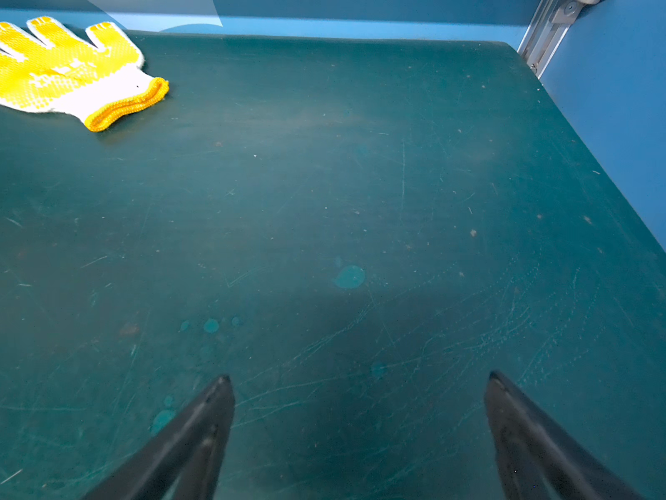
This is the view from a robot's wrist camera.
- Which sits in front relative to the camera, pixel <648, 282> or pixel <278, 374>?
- Pixel <278, 374>
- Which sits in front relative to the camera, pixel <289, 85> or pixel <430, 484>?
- Pixel <430, 484>
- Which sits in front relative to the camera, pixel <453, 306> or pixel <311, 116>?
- Pixel <453, 306>
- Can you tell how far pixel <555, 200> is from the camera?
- 23.1cm
